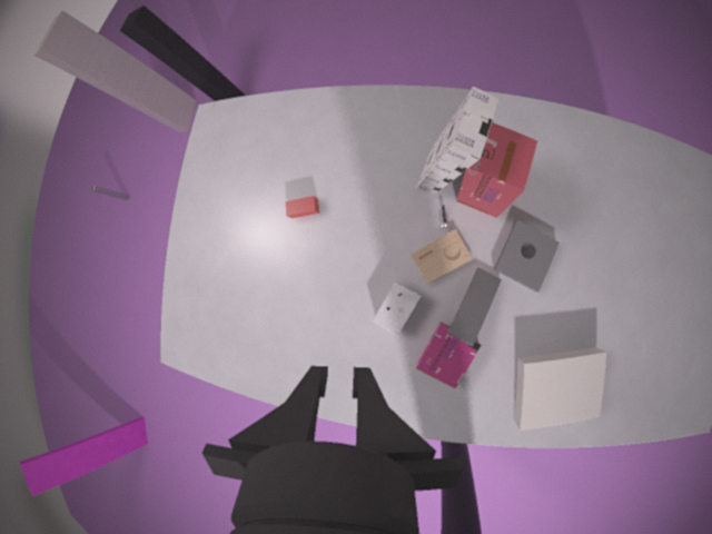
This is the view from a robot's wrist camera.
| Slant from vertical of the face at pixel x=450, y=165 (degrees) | 0 |
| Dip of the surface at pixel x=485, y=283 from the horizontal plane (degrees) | 19 |
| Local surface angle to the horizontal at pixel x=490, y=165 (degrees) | 0 |
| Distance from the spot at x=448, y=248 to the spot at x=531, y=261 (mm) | 132 |
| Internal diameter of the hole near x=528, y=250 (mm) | 26 |
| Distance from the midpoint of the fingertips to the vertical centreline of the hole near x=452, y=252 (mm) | 121 |
